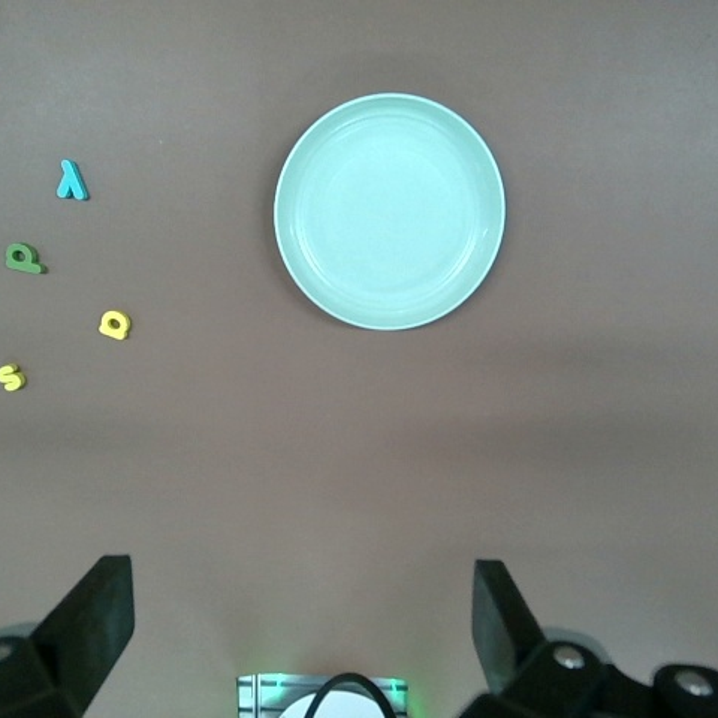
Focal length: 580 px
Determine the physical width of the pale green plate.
20.0 centimeters.
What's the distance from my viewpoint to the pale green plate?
51.7 centimeters.
